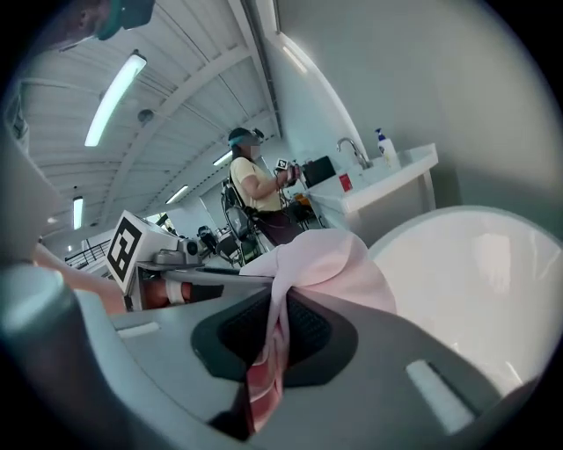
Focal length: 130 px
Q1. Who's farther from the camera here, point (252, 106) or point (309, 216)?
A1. Point (252, 106)

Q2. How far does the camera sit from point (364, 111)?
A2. 0.72 m

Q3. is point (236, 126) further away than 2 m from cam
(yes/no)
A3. Yes

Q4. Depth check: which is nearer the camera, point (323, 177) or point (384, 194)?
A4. Point (384, 194)

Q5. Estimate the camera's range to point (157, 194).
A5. 3.65 m

